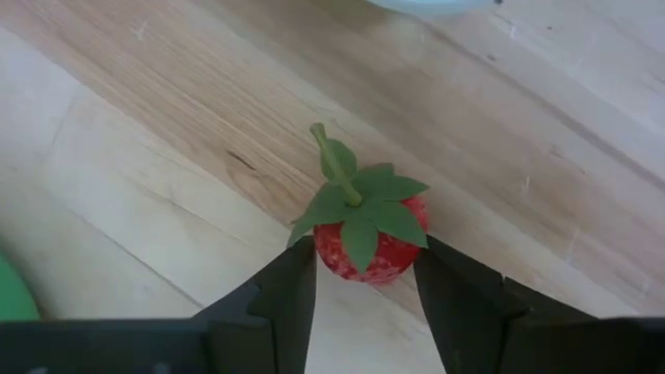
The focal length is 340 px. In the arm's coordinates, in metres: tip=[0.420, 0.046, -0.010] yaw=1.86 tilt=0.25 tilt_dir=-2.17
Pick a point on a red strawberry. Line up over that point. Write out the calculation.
Red strawberry: pixel (366, 234)
Spot straight below the gripper: (366, 246)
Gap right in the image ≈ 0.001 m
Gap up in the image ≈ 0.011 m
Image right, in the arm's axes = (cos(yaw), sin(yaw)) = (cos(1.86), sin(1.86)) = (-0.285, 0.958)
Image up, in the arm's axes = (-sin(yaw), cos(yaw)) = (-0.958, -0.285)
Move = gap right * image right + gap up * image up = 0.001 * (-0.285, 0.958) + 0.011 * (-0.958, -0.285) = (-0.011, -0.002) m
Target = tip + move = (0.420, 0.046) + (-0.011, -0.002) = (0.409, 0.044) m
Distance to move = sqrt((-0.011)^2 + (-0.002)^2) = 0.011 m
Lined up already (within 0.02 m)? 0.011 < 0.02, so yes
